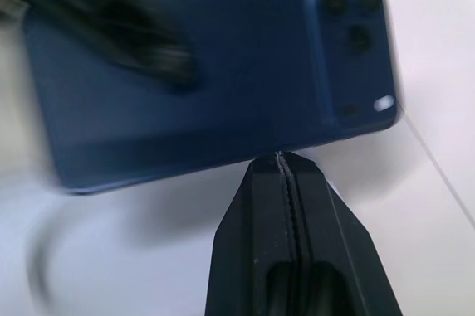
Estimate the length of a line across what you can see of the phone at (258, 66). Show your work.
Physical size ~ 12.7 cm
Edge pixels: (39, 104), (390, 44)
Apparent size = sqrt((390 - 39)**2 + (104 - 44)**2) = 356 px
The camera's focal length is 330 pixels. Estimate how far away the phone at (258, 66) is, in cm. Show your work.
Depth = focal length * physical size / apparent size = 330 * 12.7 / 356 = 11.8 cm
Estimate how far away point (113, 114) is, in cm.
9.8
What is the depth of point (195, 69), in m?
0.105
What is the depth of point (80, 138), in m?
0.096
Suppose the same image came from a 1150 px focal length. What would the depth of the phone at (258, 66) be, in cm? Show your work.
Depth = focal length * physical size / apparent size = 1150 * 12.7 / 356 = 41.0 cm
